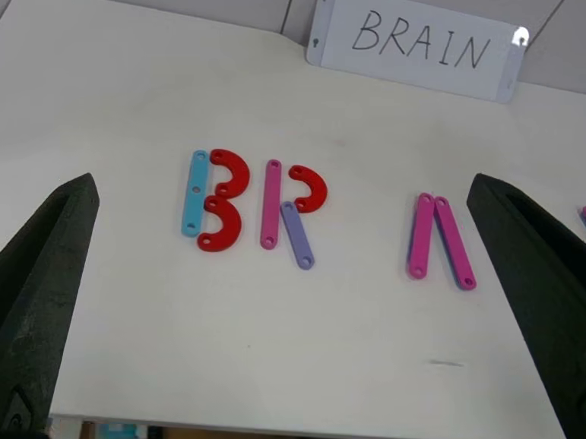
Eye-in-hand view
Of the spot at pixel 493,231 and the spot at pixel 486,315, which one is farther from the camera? spot at pixel 486,315
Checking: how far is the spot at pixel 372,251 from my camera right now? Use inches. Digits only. 22.4
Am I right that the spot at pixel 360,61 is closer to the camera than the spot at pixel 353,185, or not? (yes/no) no
